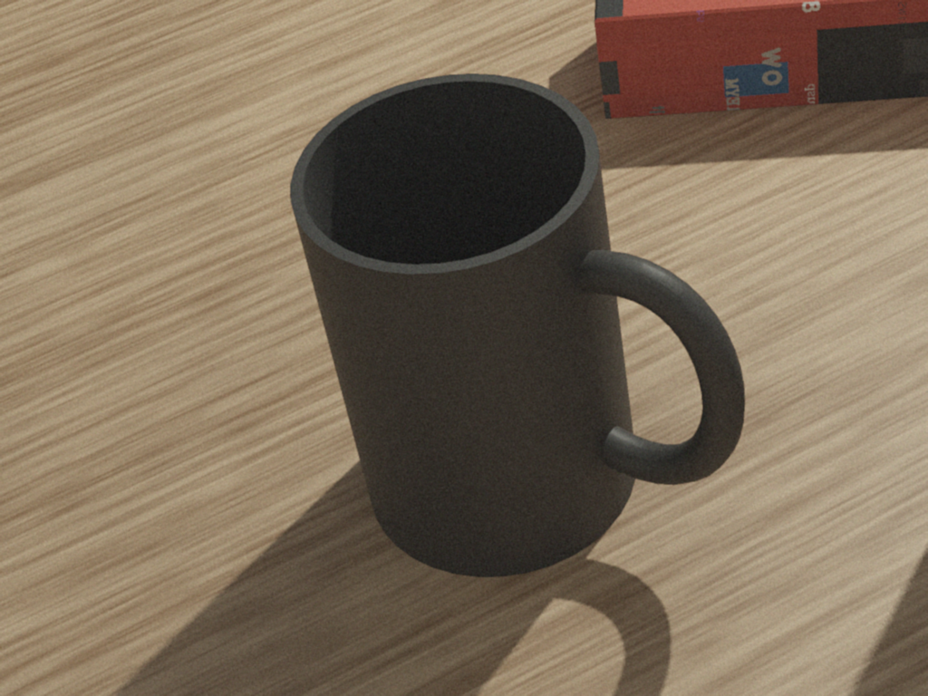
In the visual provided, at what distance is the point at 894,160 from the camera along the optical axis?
22.82 inches

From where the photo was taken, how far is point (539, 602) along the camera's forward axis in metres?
0.481

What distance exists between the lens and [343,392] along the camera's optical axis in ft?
1.557

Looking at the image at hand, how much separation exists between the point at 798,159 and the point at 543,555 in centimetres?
16.9

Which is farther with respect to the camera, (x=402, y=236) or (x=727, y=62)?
(x=727, y=62)

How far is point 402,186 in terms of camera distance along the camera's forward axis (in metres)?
0.483

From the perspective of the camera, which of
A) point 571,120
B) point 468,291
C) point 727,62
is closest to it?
point 468,291

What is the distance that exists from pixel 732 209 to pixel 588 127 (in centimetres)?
13.9

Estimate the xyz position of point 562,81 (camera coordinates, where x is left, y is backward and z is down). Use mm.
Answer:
(-32, -631, -86)

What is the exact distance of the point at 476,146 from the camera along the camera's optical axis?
0.478 meters

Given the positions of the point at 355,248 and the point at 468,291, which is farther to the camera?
the point at 355,248

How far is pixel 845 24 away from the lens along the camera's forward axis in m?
0.582

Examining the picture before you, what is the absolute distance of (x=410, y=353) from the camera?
436 millimetres

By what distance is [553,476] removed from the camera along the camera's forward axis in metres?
0.468

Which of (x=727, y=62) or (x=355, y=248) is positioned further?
(x=727, y=62)

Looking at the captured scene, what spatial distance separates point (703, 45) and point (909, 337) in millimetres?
119

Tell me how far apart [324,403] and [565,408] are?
0.105 meters

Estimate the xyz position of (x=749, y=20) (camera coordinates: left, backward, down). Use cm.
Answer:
(-8.5, -58.3, -9.8)

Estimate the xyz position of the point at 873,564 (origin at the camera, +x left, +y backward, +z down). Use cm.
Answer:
(-9.9, -47.4, 5.2)

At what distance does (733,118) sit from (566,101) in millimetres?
163

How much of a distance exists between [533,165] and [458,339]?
64mm

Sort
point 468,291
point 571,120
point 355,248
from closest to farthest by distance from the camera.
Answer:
point 468,291 < point 571,120 < point 355,248

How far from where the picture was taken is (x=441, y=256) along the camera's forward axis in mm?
502
